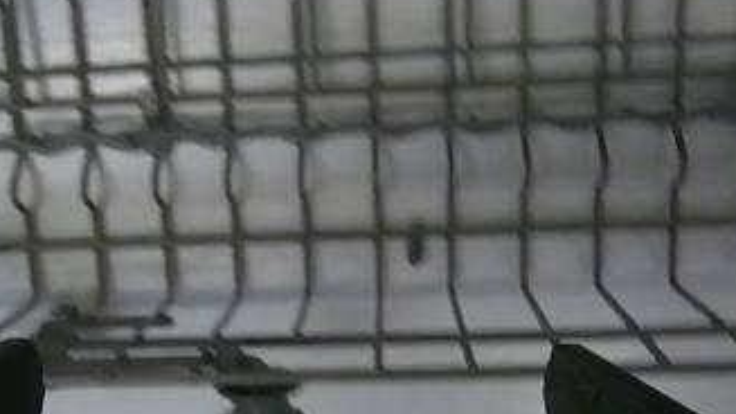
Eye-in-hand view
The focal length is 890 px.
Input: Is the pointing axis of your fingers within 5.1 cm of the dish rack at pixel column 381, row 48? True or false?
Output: false
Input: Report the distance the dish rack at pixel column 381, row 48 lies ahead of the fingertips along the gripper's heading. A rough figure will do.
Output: 20 cm
